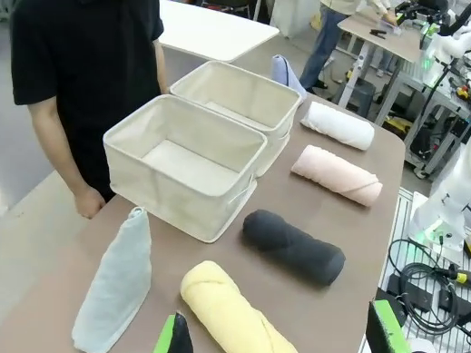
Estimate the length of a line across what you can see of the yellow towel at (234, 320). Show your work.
Physical size ≈ 7.8 cm
Endpoints: (215, 339), (250, 306)
Apparent size = √((250 − 215)² + (339 − 306)²) = 48 px
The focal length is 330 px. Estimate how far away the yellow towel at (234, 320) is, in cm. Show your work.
Depth = focal length × physical size / apparent size = 330 × 7.8 / 48 = 53.6 cm
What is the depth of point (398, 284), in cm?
83.2
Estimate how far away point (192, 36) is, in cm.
127.3
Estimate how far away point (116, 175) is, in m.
0.64
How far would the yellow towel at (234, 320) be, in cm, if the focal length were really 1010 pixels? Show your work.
Depth = focal length × physical size / apparent size = 1010 × 7.8 / 48 = 164.1 cm
